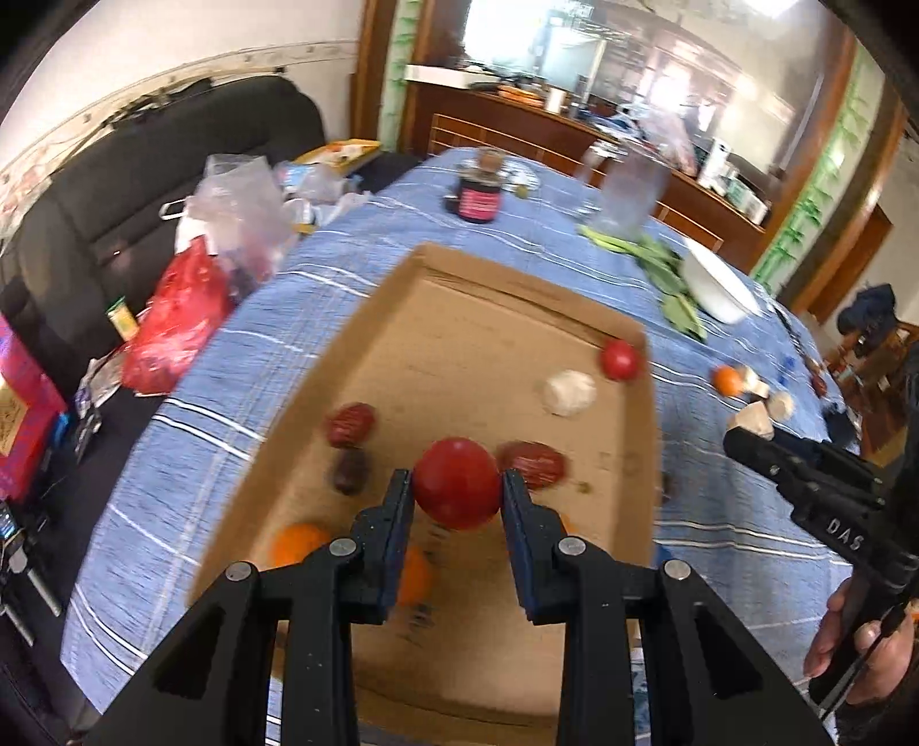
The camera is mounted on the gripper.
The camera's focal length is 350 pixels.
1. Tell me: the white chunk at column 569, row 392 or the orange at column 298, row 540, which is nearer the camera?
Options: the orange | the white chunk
the orange
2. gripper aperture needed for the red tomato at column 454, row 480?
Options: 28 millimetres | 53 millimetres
28 millimetres
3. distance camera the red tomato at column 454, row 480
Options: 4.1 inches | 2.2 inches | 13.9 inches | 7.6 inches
4.1 inches
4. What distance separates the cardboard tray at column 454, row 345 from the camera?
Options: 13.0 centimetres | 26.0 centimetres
26.0 centimetres
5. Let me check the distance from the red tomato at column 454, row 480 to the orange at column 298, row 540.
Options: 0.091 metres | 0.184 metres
0.091 metres
